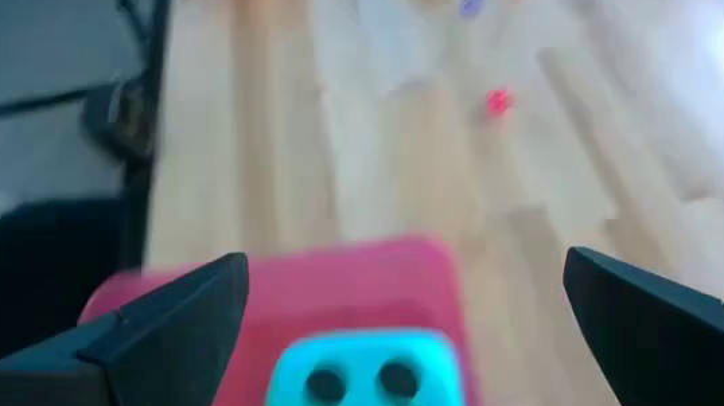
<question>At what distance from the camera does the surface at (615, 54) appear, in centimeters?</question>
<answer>33.8cm.</answer>
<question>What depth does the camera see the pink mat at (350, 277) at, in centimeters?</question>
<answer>23.6cm.</answer>
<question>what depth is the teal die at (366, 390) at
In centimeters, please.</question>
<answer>17.2cm.</answer>
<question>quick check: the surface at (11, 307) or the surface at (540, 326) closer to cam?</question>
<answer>The surface at (540, 326).</answer>
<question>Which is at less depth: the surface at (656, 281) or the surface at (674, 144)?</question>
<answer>The surface at (656, 281).</answer>
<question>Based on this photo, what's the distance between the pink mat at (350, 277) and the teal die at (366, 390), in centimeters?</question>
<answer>7.3cm.</answer>
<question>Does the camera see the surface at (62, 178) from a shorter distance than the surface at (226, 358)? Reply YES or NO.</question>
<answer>NO.</answer>
